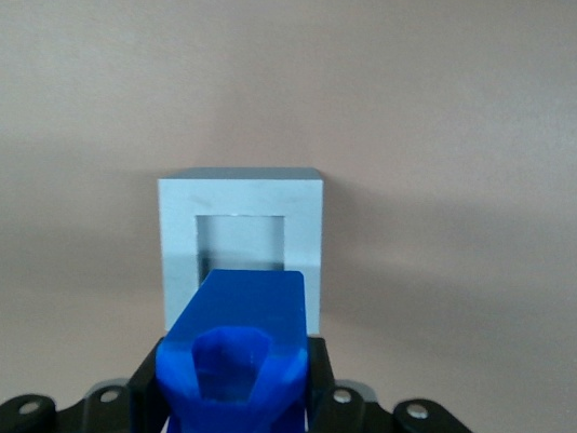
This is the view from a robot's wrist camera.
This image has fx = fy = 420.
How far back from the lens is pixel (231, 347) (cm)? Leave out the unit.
13.6

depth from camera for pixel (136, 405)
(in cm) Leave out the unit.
10.8

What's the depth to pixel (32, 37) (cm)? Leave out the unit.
28.5

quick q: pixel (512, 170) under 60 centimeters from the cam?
Yep.

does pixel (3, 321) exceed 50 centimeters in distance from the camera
Nope.

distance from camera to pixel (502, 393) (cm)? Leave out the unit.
33.5

